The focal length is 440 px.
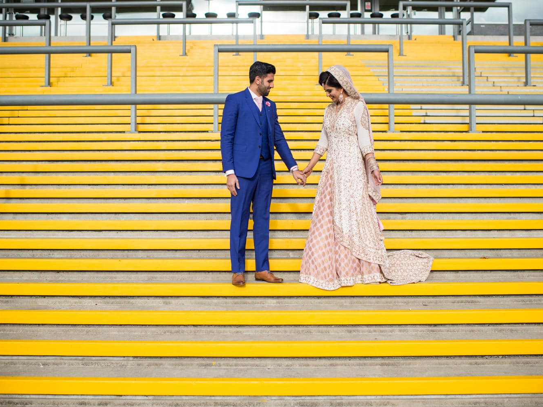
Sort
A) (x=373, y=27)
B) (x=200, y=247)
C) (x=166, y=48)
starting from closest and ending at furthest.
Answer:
(x=200, y=247)
(x=166, y=48)
(x=373, y=27)

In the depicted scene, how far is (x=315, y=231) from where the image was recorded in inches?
121

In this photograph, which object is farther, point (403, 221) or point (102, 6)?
point (102, 6)

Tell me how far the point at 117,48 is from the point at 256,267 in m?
3.19

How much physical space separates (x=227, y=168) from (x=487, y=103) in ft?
7.72

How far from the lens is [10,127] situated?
16.1 feet

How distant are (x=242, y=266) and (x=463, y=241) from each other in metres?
1.72

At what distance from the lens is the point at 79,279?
3.13 meters

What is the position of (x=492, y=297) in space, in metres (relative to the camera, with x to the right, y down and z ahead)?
(1.48, 0.63, 2.92)

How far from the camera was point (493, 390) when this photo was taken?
2.36 m

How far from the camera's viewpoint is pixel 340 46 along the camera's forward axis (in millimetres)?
5038

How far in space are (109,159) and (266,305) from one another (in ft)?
7.66

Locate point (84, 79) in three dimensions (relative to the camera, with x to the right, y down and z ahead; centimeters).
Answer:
(-269, -179, 636)

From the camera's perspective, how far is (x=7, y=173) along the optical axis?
4.21m

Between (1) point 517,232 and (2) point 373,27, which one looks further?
(2) point 373,27

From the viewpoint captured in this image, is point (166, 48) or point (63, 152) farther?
point (166, 48)

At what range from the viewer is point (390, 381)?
7.79ft

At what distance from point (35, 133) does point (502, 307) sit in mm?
4749

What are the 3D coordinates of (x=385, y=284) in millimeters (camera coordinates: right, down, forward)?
(759, 542, 2923)

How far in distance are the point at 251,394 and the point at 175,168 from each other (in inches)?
94.3

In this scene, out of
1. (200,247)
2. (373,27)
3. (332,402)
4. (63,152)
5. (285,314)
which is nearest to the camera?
(332,402)

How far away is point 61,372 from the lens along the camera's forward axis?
8.29 feet

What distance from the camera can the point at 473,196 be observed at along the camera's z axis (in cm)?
385
